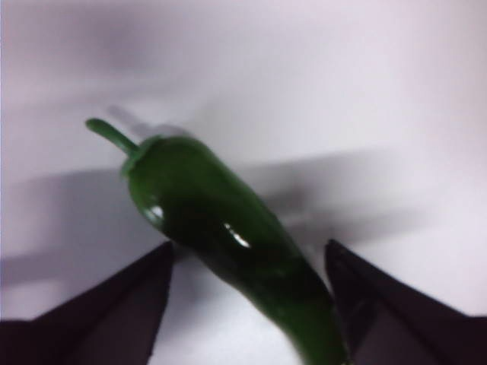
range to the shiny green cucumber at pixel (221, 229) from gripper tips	2.0cm
